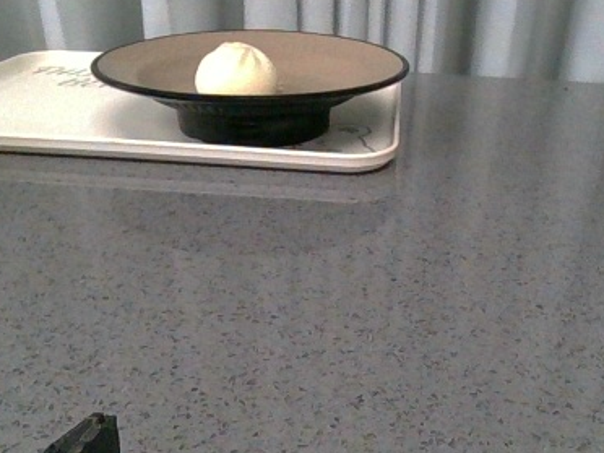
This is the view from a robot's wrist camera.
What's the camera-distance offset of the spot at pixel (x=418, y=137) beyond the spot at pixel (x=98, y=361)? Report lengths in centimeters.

24.7 cm

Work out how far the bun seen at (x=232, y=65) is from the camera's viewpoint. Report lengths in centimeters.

44.6 cm

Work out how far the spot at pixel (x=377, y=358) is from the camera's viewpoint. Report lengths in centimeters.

24.0 cm

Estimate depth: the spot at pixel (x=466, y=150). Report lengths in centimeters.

46.2 cm

